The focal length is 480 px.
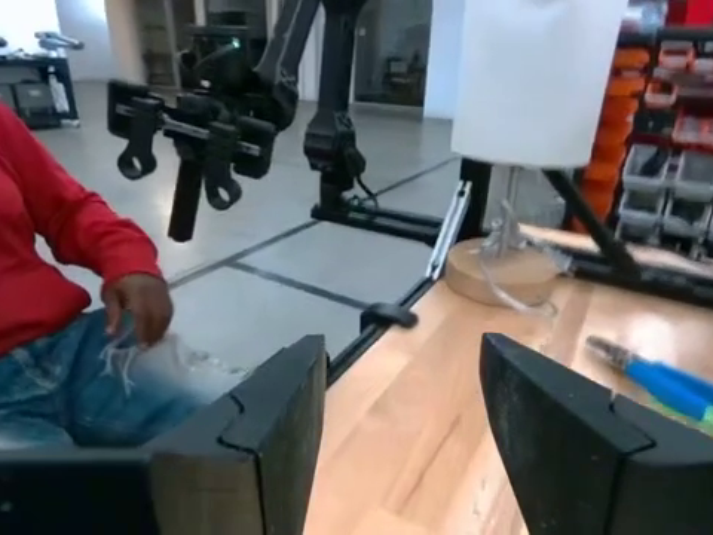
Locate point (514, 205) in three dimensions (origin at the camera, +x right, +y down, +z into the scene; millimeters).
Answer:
(194, -75, 592)

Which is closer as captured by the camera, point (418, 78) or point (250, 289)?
point (250, 289)

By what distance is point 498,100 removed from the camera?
49.6 cm

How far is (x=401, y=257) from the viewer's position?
286.4 cm

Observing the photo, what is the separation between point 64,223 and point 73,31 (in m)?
5.85

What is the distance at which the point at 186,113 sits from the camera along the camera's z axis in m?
0.52

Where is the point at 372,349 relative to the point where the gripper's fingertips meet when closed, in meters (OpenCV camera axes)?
(0.005, 0.064, 0.381)

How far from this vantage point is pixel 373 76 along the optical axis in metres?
5.77

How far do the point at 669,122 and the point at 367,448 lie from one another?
2226 millimetres

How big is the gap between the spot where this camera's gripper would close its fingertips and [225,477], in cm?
6.6

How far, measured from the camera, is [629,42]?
2173 mm

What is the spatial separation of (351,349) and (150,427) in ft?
0.76

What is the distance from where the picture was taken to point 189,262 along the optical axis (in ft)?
8.94

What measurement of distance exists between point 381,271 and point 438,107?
3593 mm

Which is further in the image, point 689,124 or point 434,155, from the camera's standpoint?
point 434,155

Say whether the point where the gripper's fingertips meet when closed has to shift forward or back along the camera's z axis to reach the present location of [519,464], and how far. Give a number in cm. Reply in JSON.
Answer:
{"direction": "back", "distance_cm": 2.2}

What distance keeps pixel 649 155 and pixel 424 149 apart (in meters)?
2.88

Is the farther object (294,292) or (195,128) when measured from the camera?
(294,292)

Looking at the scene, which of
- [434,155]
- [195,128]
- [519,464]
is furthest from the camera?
[434,155]

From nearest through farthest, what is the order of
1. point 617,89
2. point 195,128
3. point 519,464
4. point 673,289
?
point 519,464, point 195,128, point 673,289, point 617,89

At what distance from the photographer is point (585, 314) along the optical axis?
56.9 centimetres

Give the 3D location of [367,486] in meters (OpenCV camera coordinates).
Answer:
(0.008, 0.154, 0.337)

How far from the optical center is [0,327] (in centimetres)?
50.4

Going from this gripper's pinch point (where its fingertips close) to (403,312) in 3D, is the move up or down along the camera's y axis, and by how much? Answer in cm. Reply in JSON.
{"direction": "down", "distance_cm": 3.2}

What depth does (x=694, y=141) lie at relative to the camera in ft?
6.29

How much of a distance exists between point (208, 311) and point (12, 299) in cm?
175.5

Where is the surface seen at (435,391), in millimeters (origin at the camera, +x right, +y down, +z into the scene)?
(72, 112, 434)
